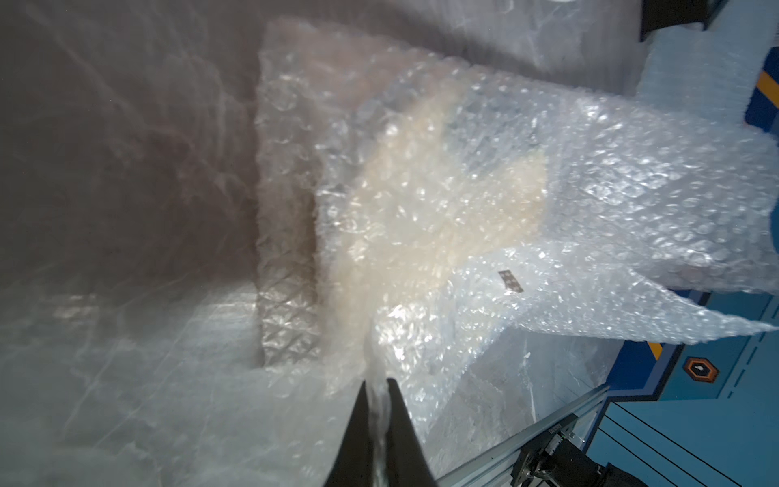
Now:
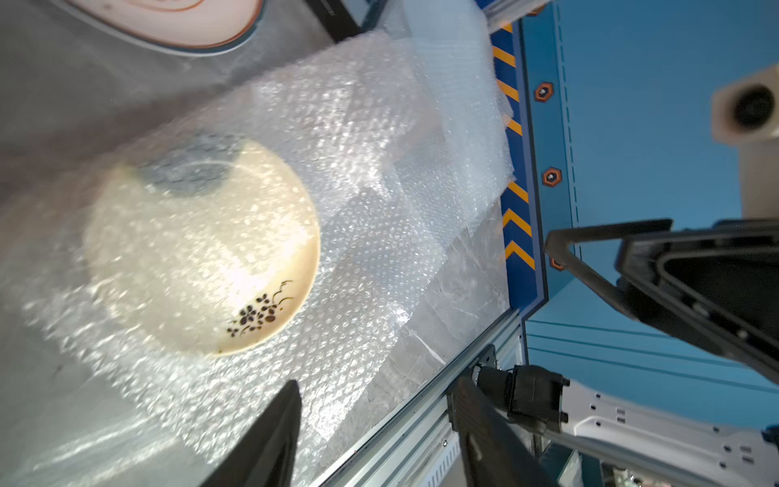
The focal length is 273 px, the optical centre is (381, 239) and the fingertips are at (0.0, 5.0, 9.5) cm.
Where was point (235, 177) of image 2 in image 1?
[501, 181]
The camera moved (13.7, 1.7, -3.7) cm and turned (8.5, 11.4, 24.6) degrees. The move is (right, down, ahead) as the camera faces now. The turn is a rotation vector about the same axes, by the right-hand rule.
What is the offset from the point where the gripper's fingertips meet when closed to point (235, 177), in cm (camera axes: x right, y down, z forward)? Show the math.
In image 1: (501, 181)
Lens distortion: small
Without the rotation = (501, 181) rotated by (-8.5, -11.4, -24.6) degrees = (416, 193)
Disparity in x = 416 − 235 = 181 px
Pixels from centre = 416 − 381 = 35 px
Depth = (focal length × move right − pixels from centre × move ahead) ÷ disparity = (273 × 13.7 − 35 × (-3.7)) ÷ 181 = (3740.1 − (-129.5)) ÷ 181 = 3869.6 ÷ 181 = 21.4 cm
Right of the camera ≈ -11.4 cm
Down from the camera ≈ -4.5 cm
From the fingertips = (right, down, depth) − fingertips = (-11.4, -4.5, 21.4) − (0.0, 5.0, 9.5) = (-11.4, -9.5, 11.9) cm
Would the fingertips close on that exact spot? no
